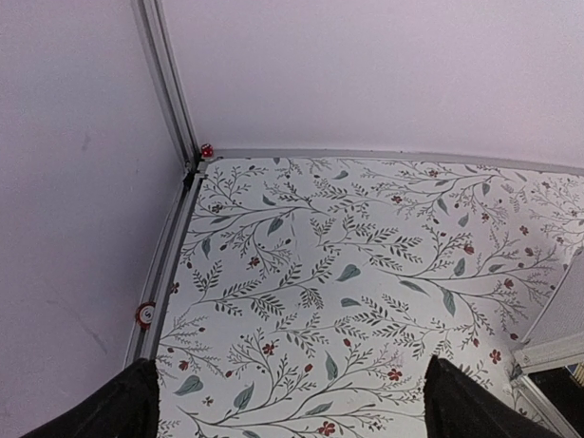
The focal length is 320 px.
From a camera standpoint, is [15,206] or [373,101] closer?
[15,206]

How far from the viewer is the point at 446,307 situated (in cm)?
34.6

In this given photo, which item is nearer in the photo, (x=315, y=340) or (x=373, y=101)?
(x=315, y=340)

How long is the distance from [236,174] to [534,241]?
474 millimetres

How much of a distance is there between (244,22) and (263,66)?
0.073 meters

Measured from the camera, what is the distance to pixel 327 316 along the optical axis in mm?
350

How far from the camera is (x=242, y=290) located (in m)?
0.375

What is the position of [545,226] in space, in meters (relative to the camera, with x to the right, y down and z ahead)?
(0.405, 0.013, 0.408)

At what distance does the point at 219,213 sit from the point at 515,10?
0.524 m

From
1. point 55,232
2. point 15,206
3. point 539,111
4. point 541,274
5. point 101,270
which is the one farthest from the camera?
point 539,111

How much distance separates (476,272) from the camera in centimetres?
37.2

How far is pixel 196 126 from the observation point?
52.4 centimetres

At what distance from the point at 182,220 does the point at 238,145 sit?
0.594 feet

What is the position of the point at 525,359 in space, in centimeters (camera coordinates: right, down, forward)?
(23.7, 14.3, 24.8)

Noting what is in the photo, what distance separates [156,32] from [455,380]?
48.4 centimetres

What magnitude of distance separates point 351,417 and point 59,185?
0.368m

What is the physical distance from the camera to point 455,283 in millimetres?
365

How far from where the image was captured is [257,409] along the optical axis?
0.947 ft

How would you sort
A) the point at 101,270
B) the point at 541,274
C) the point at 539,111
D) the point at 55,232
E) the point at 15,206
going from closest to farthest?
the point at 15,206 → the point at 55,232 → the point at 101,270 → the point at 541,274 → the point at 539,111

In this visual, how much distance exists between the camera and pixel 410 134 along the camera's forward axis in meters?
0.509

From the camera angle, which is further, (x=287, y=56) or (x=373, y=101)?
(x=373, y=101)

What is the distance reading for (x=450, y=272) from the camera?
37.5 cm

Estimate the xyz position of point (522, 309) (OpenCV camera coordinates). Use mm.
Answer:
(296, 116, 332)
